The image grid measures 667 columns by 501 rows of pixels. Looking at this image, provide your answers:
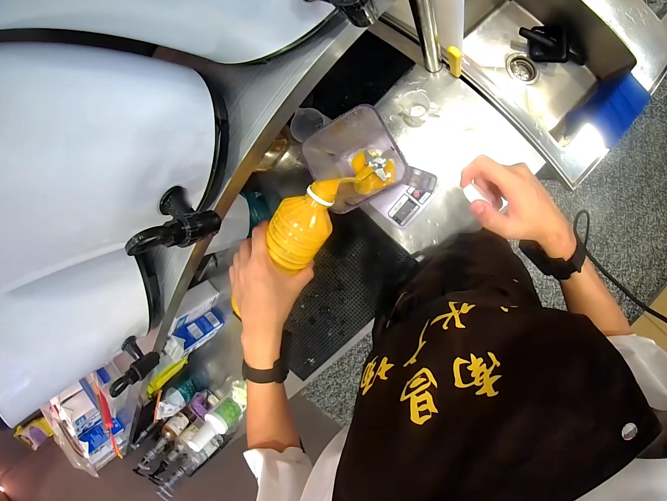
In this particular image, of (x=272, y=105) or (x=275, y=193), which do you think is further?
(x=275, y=193)

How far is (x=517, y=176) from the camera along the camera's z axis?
279 millimetres

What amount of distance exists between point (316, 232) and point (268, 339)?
0.514 ft

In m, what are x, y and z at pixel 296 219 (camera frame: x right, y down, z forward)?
(-0.050, -0.041, 0.401)

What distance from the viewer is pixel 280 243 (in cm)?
41.8

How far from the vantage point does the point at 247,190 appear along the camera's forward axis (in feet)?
2.40

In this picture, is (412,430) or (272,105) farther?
(272,105)

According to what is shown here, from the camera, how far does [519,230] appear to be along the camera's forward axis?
0.30m

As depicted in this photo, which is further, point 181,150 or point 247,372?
point 247,372

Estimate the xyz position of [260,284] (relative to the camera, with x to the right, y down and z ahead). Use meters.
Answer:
(-0.098, 0.044, 0.398)

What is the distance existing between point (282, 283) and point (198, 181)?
0.604ft

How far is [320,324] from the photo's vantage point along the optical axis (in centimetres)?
77.2

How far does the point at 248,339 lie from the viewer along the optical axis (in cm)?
38.9

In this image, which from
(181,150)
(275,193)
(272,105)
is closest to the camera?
(181,150)

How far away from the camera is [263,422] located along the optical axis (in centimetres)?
37.2

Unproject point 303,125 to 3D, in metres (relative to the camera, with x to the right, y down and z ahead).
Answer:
(-0.067, -0.264, 0.610)

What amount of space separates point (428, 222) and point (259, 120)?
1.428ft

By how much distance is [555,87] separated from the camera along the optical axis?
2.048 feet

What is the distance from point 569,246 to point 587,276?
0.152 feet

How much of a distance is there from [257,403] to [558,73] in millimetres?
1083

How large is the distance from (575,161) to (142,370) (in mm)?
887

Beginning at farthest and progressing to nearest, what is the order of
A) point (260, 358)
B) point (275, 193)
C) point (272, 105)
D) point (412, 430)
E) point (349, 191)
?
1. point (275, 193)
2. point (349, 191)
3. point (260, 358)
4. point (272, 105)
5. point (412, 430)

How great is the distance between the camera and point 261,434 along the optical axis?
1.217 feet
